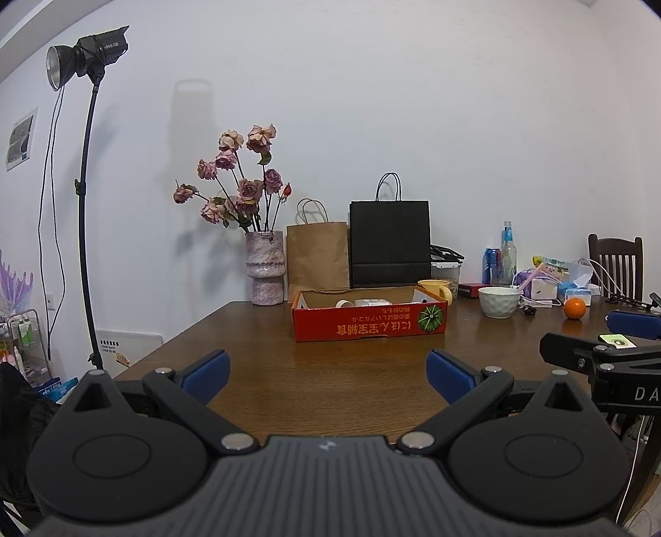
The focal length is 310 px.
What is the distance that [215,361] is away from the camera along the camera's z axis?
0.12m

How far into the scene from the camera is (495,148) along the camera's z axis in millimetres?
998

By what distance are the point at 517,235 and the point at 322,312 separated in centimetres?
89.0

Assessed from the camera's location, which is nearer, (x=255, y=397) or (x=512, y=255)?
(x=255, y=397)

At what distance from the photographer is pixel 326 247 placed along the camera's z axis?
1.01 m

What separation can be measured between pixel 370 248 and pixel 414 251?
13.9cm

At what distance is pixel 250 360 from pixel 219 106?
3.258 feet

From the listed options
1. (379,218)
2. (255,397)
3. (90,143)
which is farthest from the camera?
(90,143)

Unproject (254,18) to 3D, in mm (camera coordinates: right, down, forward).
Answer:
(-321, -1114, 964)

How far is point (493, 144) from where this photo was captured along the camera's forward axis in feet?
3.27

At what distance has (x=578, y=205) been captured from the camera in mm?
1000

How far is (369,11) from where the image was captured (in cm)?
94.4

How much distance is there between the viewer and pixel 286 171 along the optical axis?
1.05m

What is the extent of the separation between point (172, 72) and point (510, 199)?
1.50 meters

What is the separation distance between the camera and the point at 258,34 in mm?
976

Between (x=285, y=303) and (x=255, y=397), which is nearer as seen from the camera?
(x=255, y=397)

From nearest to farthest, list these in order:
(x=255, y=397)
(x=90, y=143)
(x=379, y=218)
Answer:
1. (x=255, y=397)
2. (x=379, y=218)
3. (x=90, y=143)

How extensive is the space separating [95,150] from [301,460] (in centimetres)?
160.8

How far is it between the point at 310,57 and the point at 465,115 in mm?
641

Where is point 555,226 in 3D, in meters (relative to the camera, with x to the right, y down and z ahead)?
(0.946, -0.203, 1.021)

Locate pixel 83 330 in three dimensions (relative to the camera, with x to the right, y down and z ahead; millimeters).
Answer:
(-1221, 273, 1160)

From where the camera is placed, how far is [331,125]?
3.346 feet
